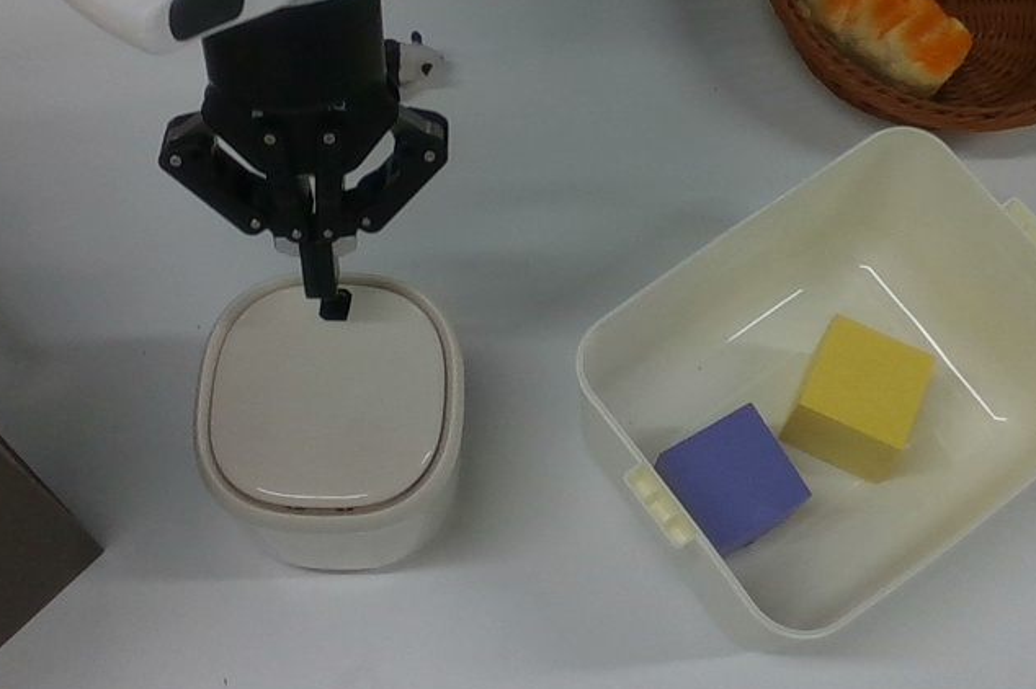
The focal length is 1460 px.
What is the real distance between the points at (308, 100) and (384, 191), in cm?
7.7
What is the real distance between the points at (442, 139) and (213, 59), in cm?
10.8
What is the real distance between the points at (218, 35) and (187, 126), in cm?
7.4
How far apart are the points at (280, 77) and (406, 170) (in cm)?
8.6
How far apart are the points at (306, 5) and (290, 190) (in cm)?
9.7
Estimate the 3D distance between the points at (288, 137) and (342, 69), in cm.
5.9
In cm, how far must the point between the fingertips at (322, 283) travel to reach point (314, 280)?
1.4
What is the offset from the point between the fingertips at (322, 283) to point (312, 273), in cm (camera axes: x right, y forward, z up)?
-0.2, -2.0, 0.6
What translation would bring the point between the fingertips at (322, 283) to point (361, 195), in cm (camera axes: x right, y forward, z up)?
2.3, -3.4, 4.2
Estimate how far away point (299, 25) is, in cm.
56.0
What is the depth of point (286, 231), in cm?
66.0
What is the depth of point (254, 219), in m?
0.66
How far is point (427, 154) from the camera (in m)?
0.63
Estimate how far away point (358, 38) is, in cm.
58.1
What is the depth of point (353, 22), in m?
0.57
